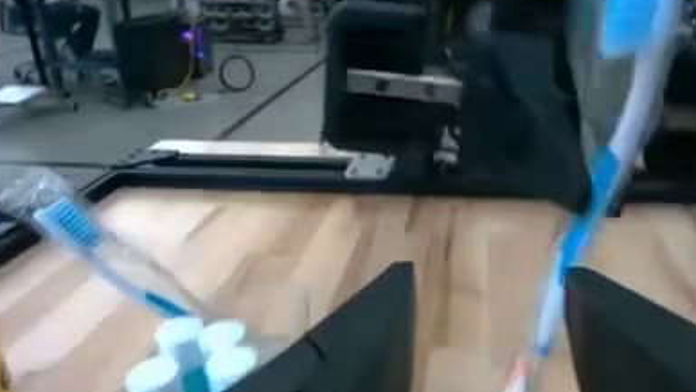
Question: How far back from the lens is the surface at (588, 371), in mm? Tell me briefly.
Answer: The estimated depth of the surface at (588, 371) from the camera is 88 millimetres.

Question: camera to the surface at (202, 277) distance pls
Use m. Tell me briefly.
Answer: The surface at (202, 277) appears at a camera distance of 0.570 metres.

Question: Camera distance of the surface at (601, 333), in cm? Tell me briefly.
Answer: The surface at (601, 333) appears at a camera distance of 8.2 centimetres.

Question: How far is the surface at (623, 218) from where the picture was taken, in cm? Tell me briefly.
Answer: The estimated depth of the surface at (623, 218) from the camera is 62.7 centimetres.

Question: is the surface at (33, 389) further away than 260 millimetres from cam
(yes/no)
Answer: Yes.

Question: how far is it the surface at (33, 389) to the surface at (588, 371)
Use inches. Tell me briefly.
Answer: distance from the surface at (33, 389) to the surface at (588, 371) is roughly 17.7 inches

